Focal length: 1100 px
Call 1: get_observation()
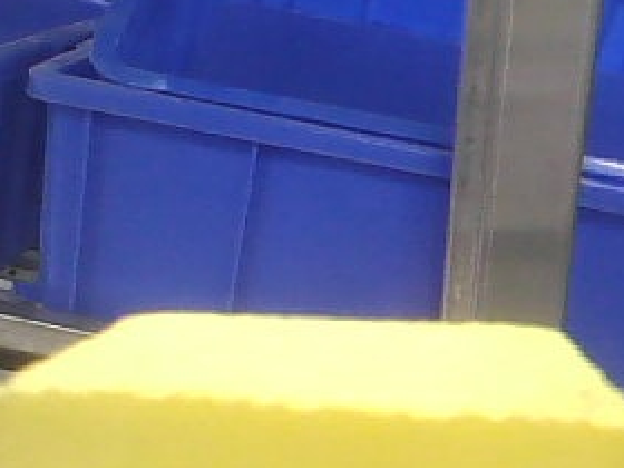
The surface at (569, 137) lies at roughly 21.6 inches from the camera.
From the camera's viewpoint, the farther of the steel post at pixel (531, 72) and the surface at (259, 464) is the steel post at pixel (531, 72).
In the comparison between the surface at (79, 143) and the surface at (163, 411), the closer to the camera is the surface at (163, 411).
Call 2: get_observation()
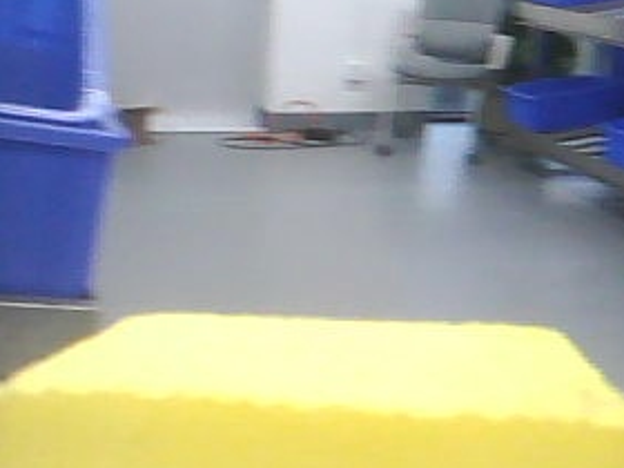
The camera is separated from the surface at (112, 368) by 3.2 inches.
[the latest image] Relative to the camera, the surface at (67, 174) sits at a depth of 33.3 inches.
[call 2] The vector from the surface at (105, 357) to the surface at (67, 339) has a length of 32.1 inches.
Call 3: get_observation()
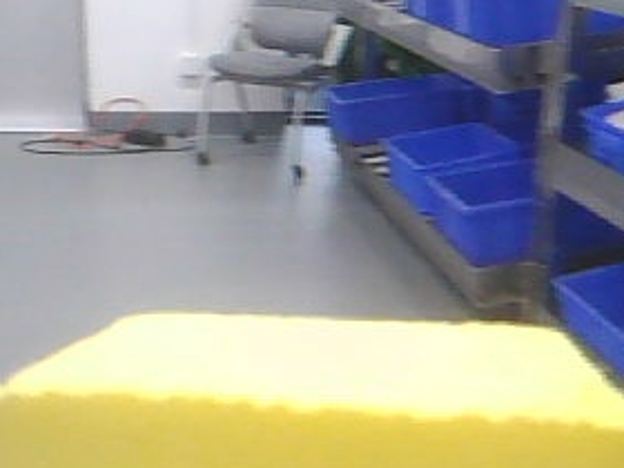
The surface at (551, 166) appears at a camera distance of 96.8 inches.
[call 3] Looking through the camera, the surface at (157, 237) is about 136.1 inches away.
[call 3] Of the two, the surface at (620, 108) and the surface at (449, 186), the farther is the surface at (449, 186).
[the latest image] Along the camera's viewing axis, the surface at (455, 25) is 109.1 inches out.
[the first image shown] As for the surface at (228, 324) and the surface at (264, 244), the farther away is the surface at (264, 244).
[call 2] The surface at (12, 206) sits 34.8 inches from the camera.
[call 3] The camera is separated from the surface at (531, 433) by 3.0 inches.
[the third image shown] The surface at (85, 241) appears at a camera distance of 134.5 inches.
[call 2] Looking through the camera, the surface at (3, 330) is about 35.9 inches away.
